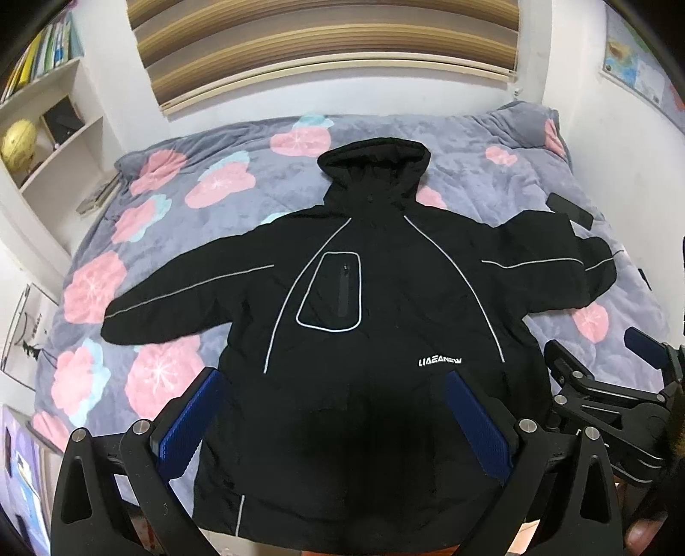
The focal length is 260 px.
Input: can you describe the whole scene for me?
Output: a dark jacket with pale piping and a chest pocket lies flat on a grey-purple blanket with pink flowers. behind it there's a window with a striped brown blind, and shelves with books stand on the left. black gripper parts with blue pads show at the bottom and on the right.
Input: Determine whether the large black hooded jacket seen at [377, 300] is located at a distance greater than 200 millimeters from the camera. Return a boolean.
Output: true
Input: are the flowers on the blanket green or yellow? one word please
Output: pink
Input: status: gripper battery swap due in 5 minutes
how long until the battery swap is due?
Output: 5 minutes
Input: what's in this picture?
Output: a black hooded jacket is spread out on a flowery blanket, with black and blue grippers reaching in from the bottom and right.
